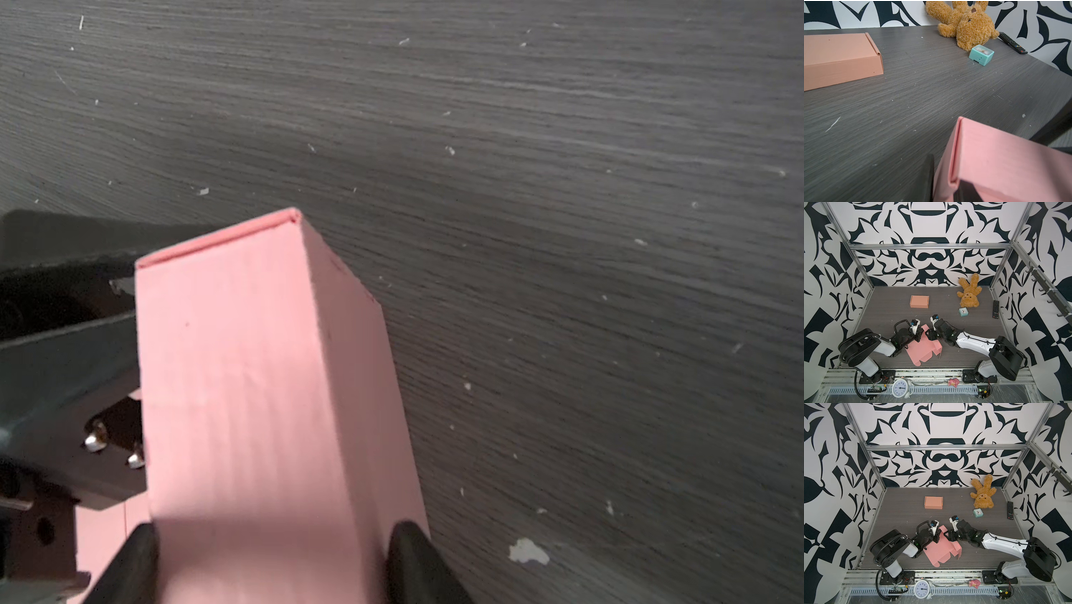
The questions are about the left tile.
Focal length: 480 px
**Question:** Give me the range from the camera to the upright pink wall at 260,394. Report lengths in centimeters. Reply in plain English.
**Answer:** From where the picture was taken, the upright pink wall at 260,394 is about 8.7 centimeters away.

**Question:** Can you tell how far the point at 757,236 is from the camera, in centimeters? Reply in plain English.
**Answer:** In this image, the depth of the point at 757,236 is roughly 16.9 centimeters.

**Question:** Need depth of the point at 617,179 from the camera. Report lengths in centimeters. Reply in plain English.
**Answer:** The point at 617,179 appears at a camera distance of 18.0 centimeters.

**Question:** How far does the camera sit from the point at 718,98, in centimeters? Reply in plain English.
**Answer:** Along the camera's viewing axis, the point at 718,98 is 17.7 centimeters out.

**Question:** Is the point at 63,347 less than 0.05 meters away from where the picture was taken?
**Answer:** No

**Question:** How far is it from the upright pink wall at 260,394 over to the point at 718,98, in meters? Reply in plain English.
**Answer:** The estimated distance from the point at 718,98 to the upright pink wall at 260,394 is 0.169 meters.

